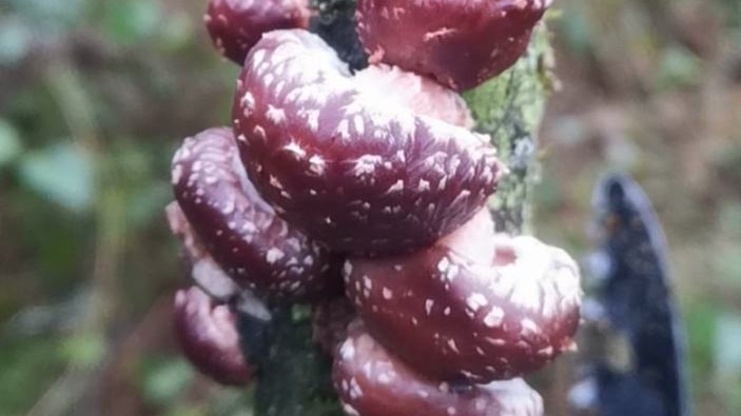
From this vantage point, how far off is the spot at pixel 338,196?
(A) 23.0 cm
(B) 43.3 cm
A

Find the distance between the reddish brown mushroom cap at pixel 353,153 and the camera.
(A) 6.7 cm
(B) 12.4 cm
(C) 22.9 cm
C

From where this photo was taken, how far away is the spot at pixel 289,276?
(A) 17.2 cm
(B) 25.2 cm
B

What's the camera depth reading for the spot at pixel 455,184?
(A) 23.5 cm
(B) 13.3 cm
A

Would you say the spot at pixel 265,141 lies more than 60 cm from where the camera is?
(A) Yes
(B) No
B

